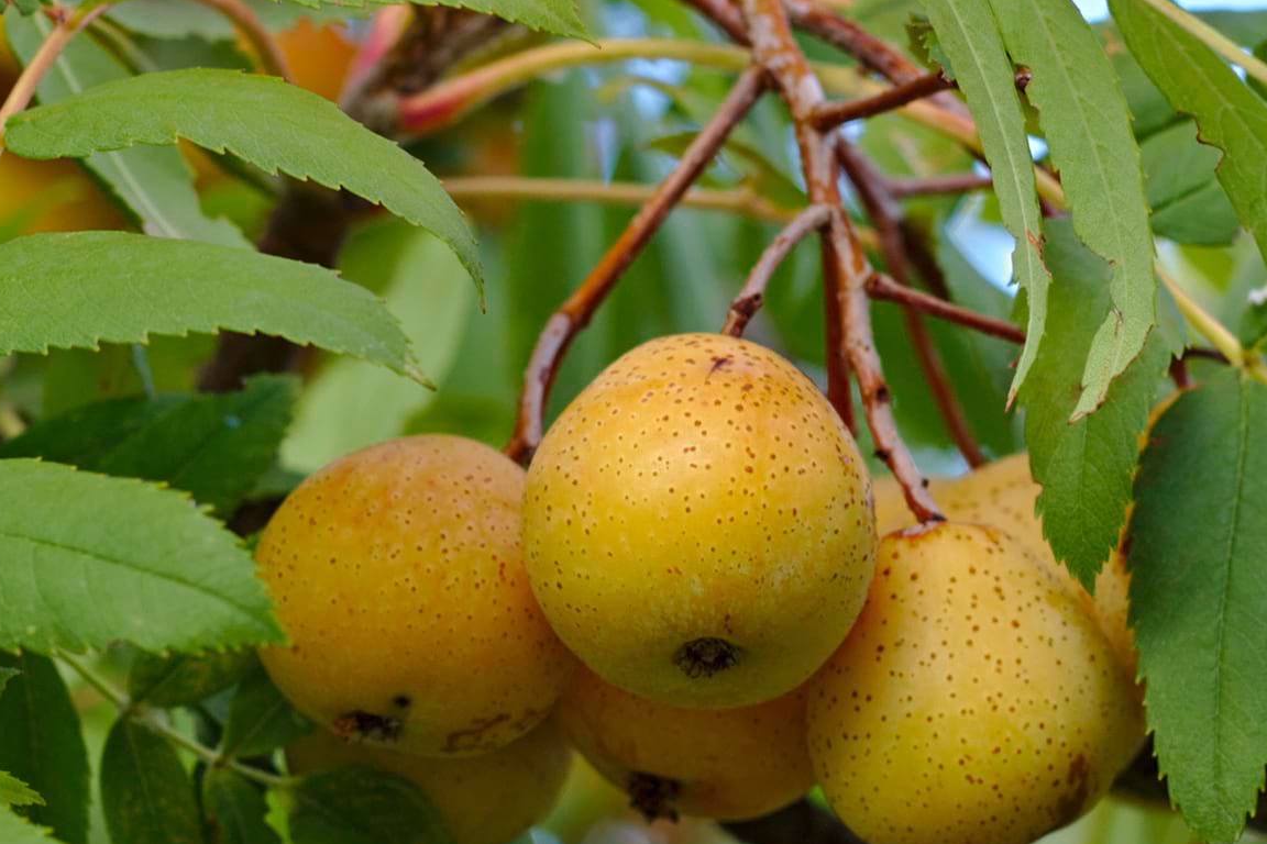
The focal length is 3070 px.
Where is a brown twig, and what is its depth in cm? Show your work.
Pixel: (619, 263)
Opposite edges: (509, 450), (755, 67)
Span in the image = √((755 - 509)² + (450 - 67)²) = 455 px
Real span ≈ 3.9 cm
Depth = focal length × real span / span in the image = 3070 × 3.9 / 455 = 26.3 cm
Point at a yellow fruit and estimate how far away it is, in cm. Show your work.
Pixel: (700, 524)
Opposite edges: (674, 337), (724, 706)
Span in the image = √((724 - 674)² + (706 - 337)²) = 372 px
Real span ≈ 2.9 cm
Depth = focal length × real span / span in the image = 3070 × 2.9 / 372 = 23.9 cm
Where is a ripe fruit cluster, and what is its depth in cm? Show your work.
Pixel: (702, 618)
Opposite edges: (265, 568), (1131, 675)
Span in the image = √((1131 - 265)² + (675 - 568)²) = 873 px
Real span ≈ 7.1 cm
Depth = focal length × real span / span in the image = 3070 × 7.1 / 873 = 25.0 cm
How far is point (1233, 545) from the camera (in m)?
0.246
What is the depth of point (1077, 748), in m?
0.251
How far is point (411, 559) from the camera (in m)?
0.251
